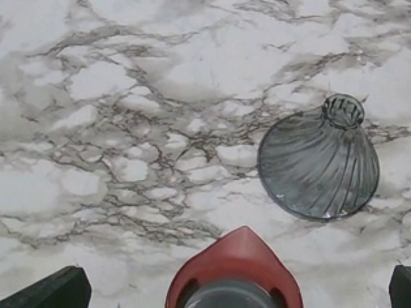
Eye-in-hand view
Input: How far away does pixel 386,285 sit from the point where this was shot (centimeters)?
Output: I'd say 39.5 centimeters.
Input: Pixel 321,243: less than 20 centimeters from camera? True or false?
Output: false
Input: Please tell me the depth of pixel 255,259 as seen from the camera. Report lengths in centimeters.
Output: About 28.0 centimeters from the camera.
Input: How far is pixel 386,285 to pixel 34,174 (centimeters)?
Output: I'd say 30.5 centimeters.
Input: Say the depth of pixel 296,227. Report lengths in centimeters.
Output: About 41.9 centimeters.
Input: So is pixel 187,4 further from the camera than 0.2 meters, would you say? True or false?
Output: true
